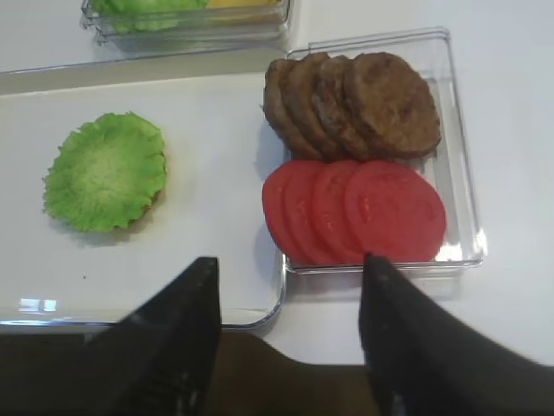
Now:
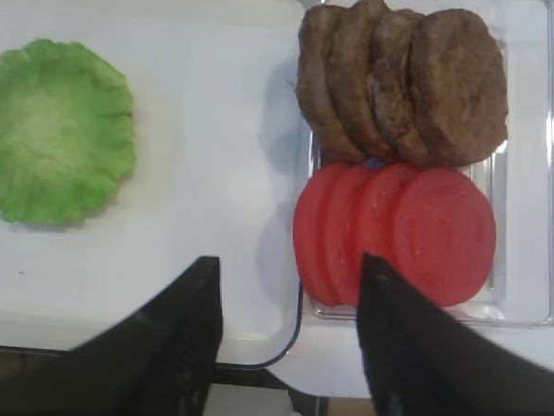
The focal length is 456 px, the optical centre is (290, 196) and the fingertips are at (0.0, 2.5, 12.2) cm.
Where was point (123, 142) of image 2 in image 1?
[156, 173]
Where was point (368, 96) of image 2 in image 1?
[313, 107]
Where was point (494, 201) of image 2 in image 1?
[443, 192]
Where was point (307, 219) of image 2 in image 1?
[273, 197]
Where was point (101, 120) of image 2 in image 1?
[143, 160]
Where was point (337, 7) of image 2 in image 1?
[294, 60]
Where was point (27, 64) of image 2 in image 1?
[97, 130]
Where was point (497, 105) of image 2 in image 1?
[427, 116]
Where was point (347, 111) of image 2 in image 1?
[299, 117]
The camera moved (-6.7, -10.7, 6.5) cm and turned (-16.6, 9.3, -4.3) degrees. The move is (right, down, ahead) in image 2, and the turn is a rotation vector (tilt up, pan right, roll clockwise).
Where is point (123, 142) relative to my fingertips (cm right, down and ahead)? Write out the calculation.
Match in image 1: (156, 173)
Lens distortion: small
Corrected for the turn = (156, 173) rotated by (16.6, -9.3, 4.3) degrees = (66, 13)
Disparity in y = 13 - 142 = -129 px
Pixels from centre = 13 - 196 = -183 px
Depth = (focal length × move down - pixels from centre × move ahead) / disparity = (456 × (-10.7) - (-183) × 6.5) / (-129) = (-4879.2 - (-1189.5)) / (-129) = -3689.7 / (-129) = 28.6 cm
Right of the camera = (x - centre x) × depth / focal length = (123 - 290) × 28.6 / 456 = -10.5 cm
Down from the camera = (y - centre y) × depth / focal length = (142 - 196) × 28.6 / 456 = -3.4 cm
Offset = (right, down, depth) - fingertips = (-10.5, -3.4, 28.6) - (0.0, 2.5, 12.2) = (-10.5, -5.9, 16.4) cm
Between the fingers? no
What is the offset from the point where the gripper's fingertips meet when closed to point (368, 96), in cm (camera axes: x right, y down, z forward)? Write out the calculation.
Match in image 1: (313, 107)
Lens distortion: small
Corrected for the turn = (313, 107) rotated by (16.6, -9.3, 4.3) degrees = (250, -44)
Disparity in y = -44 - 96 = -140 px
Pixels from centre = -44 - 196 = -240 px
Depth = (focal length × move down - pixels from centre × move ahead) / disparity = (456 × (-10.7) - (-240) × 6.5) / (-140) = (-4879.2 - (-1560)) / (-140) = -3319.2 / (-140) = 23.7 cm
Right of the camera = (x - centre x) × depth / focal length = (368 - 290) × 23.7 / 456 = 4.1 cm
Down from the camera = (y - centre y) × depth / focal length = (96 - 196) × 23.7 / 456 = -5.2 cm
Offset = (right, down, depth) - fingertips = (4.1, -5.2, 23.7) - (0.0, 2.5, 12.2) = (4.1, -7.7, 11.5) cm
Between the fingers? no
